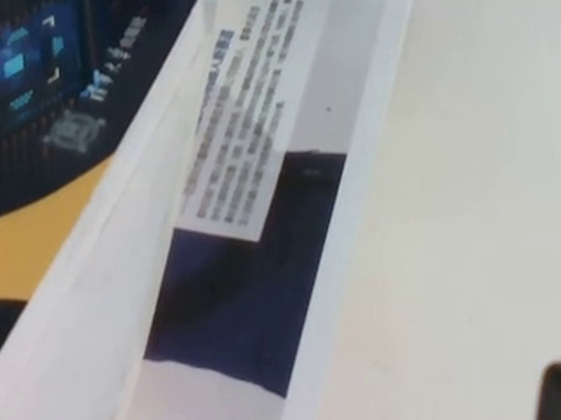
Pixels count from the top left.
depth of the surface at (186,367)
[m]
0.279 m
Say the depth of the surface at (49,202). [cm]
27.1 cm
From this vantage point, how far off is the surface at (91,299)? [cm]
27.4 cm
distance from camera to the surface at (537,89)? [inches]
15.6 in
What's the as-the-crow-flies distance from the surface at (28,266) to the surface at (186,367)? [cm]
5.1 cm
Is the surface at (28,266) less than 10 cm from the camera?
No
